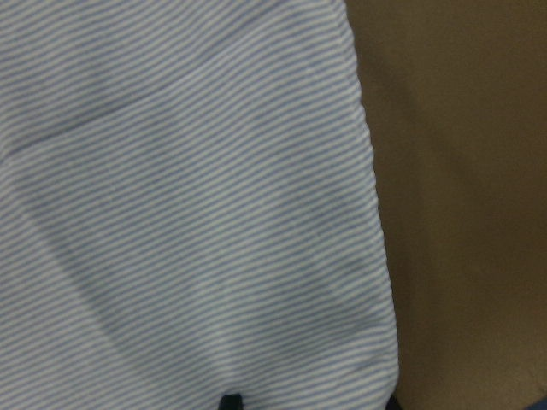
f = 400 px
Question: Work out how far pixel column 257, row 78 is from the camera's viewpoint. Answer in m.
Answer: 0.130 meters

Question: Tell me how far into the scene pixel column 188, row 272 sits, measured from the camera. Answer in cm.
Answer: 13.7 centimeters

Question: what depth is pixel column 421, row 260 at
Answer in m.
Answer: 0.140 meters

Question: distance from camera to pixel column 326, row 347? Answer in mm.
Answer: 135 millimeters

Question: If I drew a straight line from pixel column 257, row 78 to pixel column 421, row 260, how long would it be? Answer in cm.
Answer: 8.5 centimeters

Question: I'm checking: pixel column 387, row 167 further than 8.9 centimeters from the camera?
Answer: Yep

